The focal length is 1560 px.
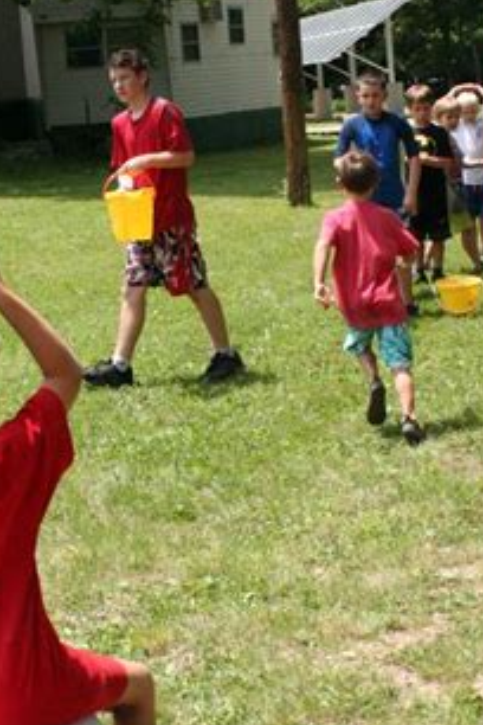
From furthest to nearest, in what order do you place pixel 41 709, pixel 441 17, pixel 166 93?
1. pixel 441 17
2. pixel 166 93
3. pixel 41 709

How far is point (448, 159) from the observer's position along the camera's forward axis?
11.9 metres

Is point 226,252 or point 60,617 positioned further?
point 226,252

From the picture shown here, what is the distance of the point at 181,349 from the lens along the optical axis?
1051cm

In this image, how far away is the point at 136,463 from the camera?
7.73m

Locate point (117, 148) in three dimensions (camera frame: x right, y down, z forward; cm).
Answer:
(-73, -125, 907)

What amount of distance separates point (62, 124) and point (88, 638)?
32.8m

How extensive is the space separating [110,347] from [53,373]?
743 centimetres

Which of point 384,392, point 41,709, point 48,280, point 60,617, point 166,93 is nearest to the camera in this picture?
point 41,709

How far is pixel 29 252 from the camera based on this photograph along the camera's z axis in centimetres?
1747

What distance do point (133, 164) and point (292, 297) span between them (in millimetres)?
4040

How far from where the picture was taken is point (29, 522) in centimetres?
320

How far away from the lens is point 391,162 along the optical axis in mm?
10583

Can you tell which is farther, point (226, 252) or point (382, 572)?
point (226, 252)

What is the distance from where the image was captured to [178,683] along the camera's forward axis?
4.93 metres

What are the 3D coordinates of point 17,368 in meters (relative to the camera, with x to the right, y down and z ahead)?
(-1.49, 0.04, 10.36)

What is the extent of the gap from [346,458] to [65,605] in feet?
6.95

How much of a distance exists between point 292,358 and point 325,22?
116 feet

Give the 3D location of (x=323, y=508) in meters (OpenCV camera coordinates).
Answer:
(0.35, 0.63, 6.71)

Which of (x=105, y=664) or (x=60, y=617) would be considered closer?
(x=105, y=664)

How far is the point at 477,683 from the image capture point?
4.77 metres

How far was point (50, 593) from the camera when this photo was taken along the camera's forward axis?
5981 mm

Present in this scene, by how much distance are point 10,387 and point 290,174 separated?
463 inches
